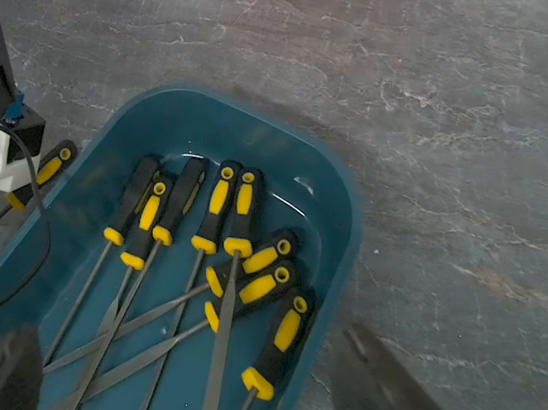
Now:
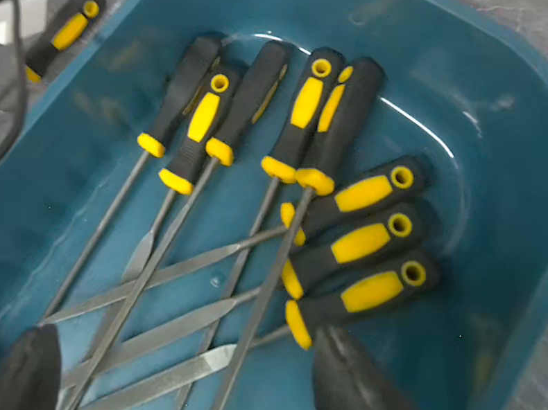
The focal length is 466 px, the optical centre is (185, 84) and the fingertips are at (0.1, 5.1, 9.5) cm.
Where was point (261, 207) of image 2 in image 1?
[192, 272]
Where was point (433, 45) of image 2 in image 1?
[292, 155]
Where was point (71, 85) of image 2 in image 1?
[55, 200]
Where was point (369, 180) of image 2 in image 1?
[263, 251]
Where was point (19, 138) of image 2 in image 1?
[17, 242]
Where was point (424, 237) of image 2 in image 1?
[298, 281]
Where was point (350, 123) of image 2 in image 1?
[249, 209]
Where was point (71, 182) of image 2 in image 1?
[57, 270]
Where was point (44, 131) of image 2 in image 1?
[35, 235]
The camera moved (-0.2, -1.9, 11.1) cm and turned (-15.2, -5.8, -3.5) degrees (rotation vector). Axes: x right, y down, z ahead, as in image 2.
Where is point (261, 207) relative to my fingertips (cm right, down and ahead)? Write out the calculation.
Same point in image 1: (192, 272)
Lens distortion: small, but non-square pixels can throw off triangulation
Depth by eye ≈ 20.8 cm
Right of the camera ≈ 3.4 cm
Down from the camera ≈ 5.1 cm
Offset = (right, down, depth) - fingertips = (3.4, 5.1, 20.8) - (0.1, 5.1, 9.5) = (3.3, 0.0, 11.3) cm
Between the fingers? no
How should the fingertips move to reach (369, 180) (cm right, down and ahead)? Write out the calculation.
Same point in image 1: (263, 251)
Lens distortion: small
Without the rotation = (263, 251) rotated by (15.2, 5.8, 3.5) degrees = (300, 128)
Shift in x = 300 - 369 = -69 px
Pixels from centre = 300 - 185 = 115 px
Depth = (focal length * move right - pixels from centre * move ahead) / shift = (466 * (-0.2) - 115 * 11.1) / (-69) = (-93.2 - 1276.5) / (-69) = -1369.7 / (-69) = 19.9 cm
Right of the camera ≈ 7.9 cm
Down from the camera ≈ 3.8 cm
Offset = (right, down, depth) - fingertips = (7.9, 3.8, 19.9) - (0.1, 5.1, 9.5) = (7.8, -1.3, 10.4) cm
Between the fingers? no
